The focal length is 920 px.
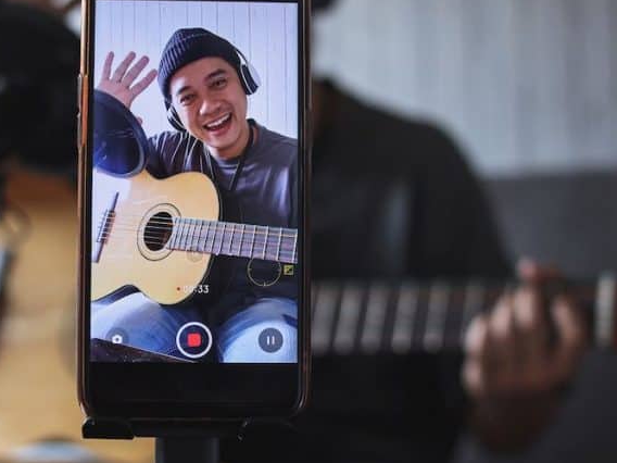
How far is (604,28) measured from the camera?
1.43 metres

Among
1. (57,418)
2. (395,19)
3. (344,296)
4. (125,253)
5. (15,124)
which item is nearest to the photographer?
(125,253)

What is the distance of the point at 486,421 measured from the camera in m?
1.09

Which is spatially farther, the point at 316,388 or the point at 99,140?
the point at 316,388

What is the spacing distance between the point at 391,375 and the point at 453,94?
2.00 ft

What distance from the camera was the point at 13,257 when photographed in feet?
2.60

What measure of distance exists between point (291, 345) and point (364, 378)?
827 millimetres

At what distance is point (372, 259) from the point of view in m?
1.16

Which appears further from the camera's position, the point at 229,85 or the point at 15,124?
the point at 15,124

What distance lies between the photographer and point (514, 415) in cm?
107

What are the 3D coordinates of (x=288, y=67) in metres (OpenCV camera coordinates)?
(-0.01, -0.05, 0.26)

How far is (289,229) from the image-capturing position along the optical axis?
258 mm

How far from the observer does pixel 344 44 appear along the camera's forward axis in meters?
1.60

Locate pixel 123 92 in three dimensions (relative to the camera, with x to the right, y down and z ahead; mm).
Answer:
(-52, -39, 253)

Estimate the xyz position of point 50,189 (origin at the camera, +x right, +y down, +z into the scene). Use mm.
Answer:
(-232, -38, 812)

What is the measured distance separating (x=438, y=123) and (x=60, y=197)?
0.74 metres

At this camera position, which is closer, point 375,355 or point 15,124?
point 15,124

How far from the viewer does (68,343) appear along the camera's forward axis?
0.73 metres

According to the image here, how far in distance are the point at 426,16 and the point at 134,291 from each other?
138 cm

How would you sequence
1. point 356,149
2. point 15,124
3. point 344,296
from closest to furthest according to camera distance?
point 15,124, point 344,296, point 356,149

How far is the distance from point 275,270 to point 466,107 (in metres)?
1.31

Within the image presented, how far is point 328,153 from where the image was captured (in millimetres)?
1200

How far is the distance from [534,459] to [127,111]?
1.18m
